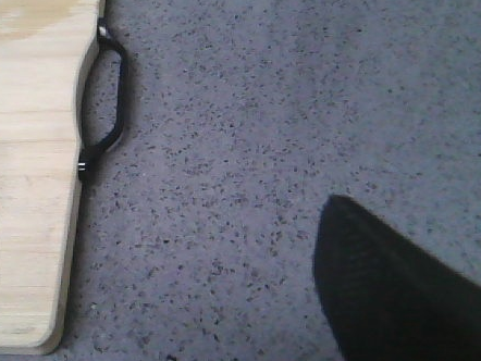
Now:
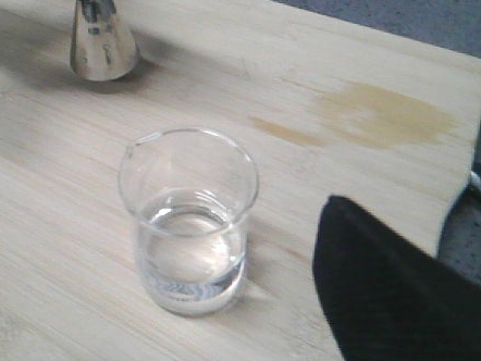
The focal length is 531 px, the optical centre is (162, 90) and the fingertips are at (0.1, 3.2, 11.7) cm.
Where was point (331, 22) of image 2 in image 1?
out of view
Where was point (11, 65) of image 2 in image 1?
out of view
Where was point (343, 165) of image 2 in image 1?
[2, 61]
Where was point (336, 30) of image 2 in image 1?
out of view
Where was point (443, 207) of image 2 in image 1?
[77, 60]
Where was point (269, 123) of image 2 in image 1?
out of view
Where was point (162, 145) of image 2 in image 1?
out of view
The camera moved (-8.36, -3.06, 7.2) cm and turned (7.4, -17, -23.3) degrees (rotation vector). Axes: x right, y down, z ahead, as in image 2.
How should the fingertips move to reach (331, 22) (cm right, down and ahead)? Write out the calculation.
Match in image 1: out of view, so can't triangulate
Estimated depth ≈ 35.0 cm
Right of the camera = (x − centre x) × depth / focal length = (331 − 162) × 35.0 / 531 = 11.1 cm
Down from the camera = (y − centre y) × depth / focal length = (22 − 90) × 35.0 / 531 = -4.5 cm
Offset = (right, down, depth) − fingertips = (11.1, -4.5, 35.0) − (0.1, 3.2, 11.7) = (11.0, -7.7, 23.3) cm
Between the fingers? no
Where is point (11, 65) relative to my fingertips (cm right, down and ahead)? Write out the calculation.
Match in image 1: out of view, so can't triangulate
Estimated depth ≈ 32.8 cm
Right of the camera = (x − centre x) × depth / focal length = (11 − 162) × 32.8 / 531 = -9.3 cm
Down from the camera = (y − centre y) × depth / focal length = (65 − 90) × 32.8 / 531 = -1.5 cm
Offset = (right, down, depth) − fingertips = (-9.3, -1.5, 32.8) − (0.1, 3.2, 11.7) = (-9.4, -4.7, 21.1) cm
Between the fingers? no
